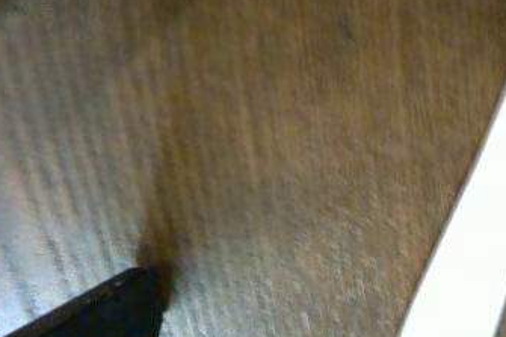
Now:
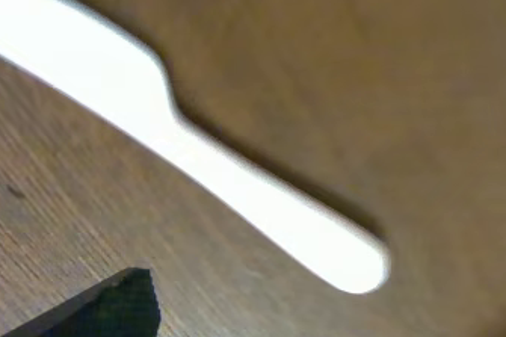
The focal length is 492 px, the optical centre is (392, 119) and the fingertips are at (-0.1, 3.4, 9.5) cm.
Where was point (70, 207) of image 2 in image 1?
[395, 80]
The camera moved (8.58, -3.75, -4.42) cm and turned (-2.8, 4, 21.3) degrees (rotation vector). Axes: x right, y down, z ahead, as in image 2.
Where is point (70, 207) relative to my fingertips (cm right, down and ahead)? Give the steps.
Match in image 1: (395, 80)
Lens distortion: small
Corrected for the turn = (395, 80) rotated by (2.8, -4, -21.3) degrees = (342, 64)
Disparity in x = 342 − 70 = 272 px
Pixels from centre = 342 − 392 = -50 px
Depth = (focal length × move right − pixels from centre × move ahead) ÷ disparity = (492 × 8.58 − (-50) × (-4.42)) ÷ 272 = (4221.36 − 221) ÷ 272 = 4000.36 ÷ 272 = 14.7 cm
Right of the camera ≈ -9.8 cm
Down from the camera ≈ 2.7 cm
Offset = (right, down, depth) − fingertips = (-9.8, 2.7, 14.7) − (-0.1, 3.4, 9.5) = (-9.7, -0.7, 5.2) cm
Between the fingers? no
